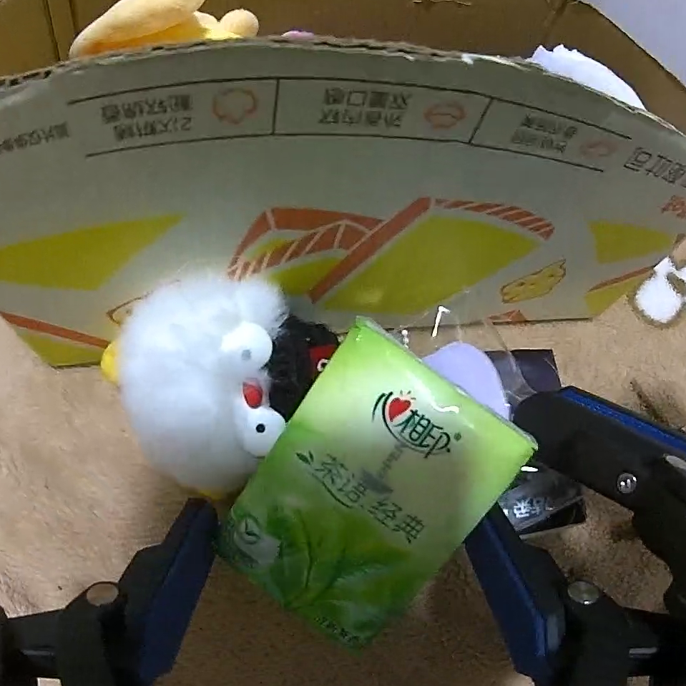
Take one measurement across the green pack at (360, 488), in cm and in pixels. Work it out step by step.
Physical size ≈ 4.9 cm
Opposite edges: (283, 433), (451, 553)
Size in the image = √((451 − 283)² + (553 − 433)²) = 206 px
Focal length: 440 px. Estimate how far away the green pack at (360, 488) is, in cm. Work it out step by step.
Depth = focal length × physical size / size in the image = 440 × 4.9 / 206 = 10.5 cm
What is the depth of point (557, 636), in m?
0.064
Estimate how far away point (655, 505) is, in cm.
7.8
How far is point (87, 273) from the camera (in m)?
0.094
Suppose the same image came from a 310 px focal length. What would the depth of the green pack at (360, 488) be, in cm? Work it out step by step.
Depth = focal length × physical size / size in the image = 310 × 4.9 / 206 = 7.4 cm
